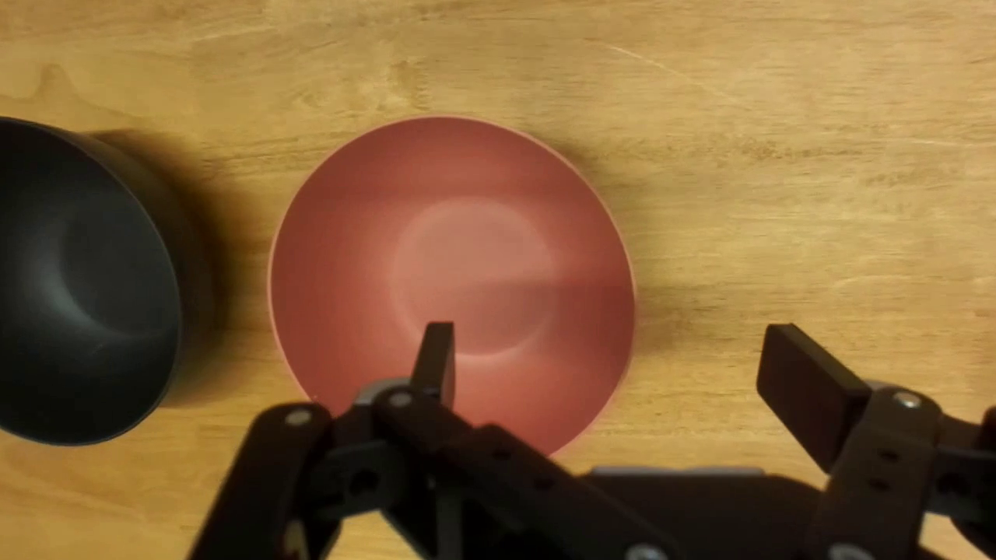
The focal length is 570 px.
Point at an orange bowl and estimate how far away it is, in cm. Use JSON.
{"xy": [447, 226], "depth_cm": 31.3}
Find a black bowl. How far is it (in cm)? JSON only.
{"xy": [105, 281], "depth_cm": 35.2}
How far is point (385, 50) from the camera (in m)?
0.297
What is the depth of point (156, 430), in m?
0.379
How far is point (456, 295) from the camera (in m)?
0.321
